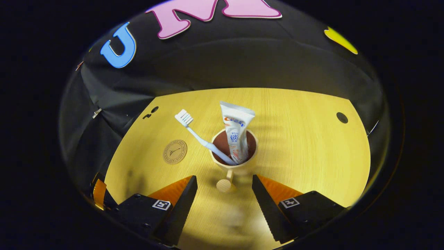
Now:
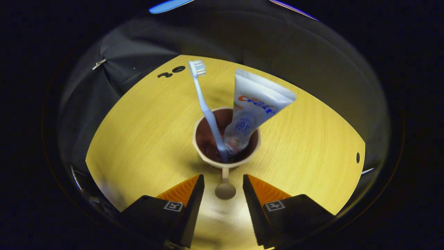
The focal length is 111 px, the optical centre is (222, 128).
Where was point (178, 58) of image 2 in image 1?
[154, 100]
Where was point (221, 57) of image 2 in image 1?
[177, 93]
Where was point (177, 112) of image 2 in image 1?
[153, 136]
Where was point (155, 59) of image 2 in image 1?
[138, 104]
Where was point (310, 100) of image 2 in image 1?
[243, 95]
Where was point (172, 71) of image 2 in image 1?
[151, 112]
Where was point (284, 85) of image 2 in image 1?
[218, 95]
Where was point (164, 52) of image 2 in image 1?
[143, 98]
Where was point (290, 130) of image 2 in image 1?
[219, 125]
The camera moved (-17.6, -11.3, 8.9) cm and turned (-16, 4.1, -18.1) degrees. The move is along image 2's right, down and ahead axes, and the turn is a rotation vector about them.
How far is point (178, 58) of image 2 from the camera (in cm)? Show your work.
Match in image 1: (154, 100)
Lens distortion: too large to triangulate
Estimated depth ≈ 40.1 cm
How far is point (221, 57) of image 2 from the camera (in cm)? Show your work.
Match in image 1: (177, 93)
Lens distortion: too large to triangulate
Estimated depth ≈ 35.5 cm
